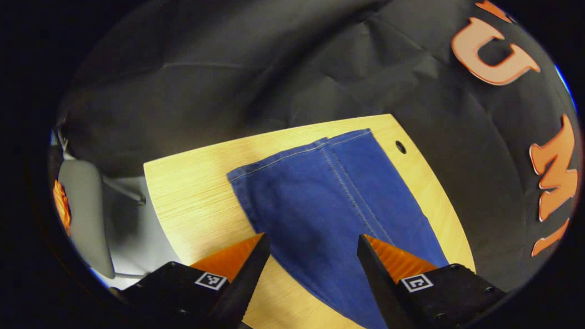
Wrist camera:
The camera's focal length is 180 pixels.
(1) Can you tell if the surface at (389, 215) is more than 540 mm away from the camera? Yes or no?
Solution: No
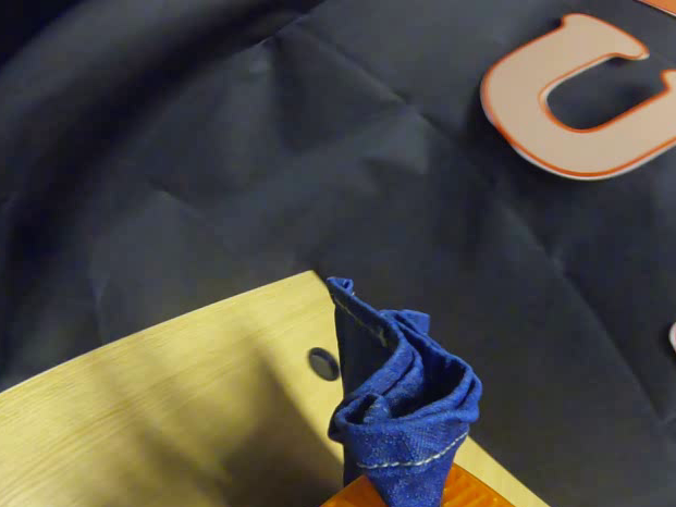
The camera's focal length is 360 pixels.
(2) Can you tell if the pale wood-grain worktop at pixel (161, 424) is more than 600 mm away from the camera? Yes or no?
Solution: No
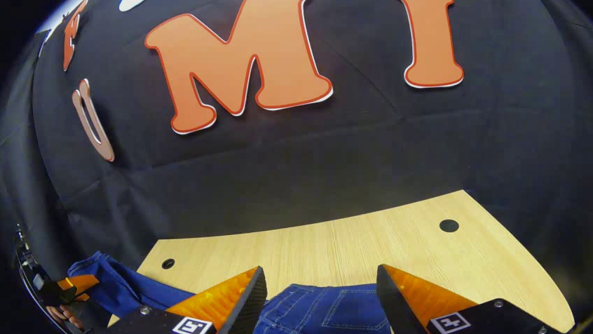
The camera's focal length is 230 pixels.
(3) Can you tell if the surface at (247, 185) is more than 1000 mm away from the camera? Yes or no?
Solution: No
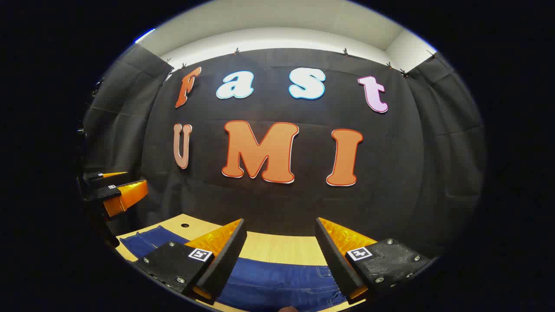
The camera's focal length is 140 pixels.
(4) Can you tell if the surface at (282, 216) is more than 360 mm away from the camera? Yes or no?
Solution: Yes
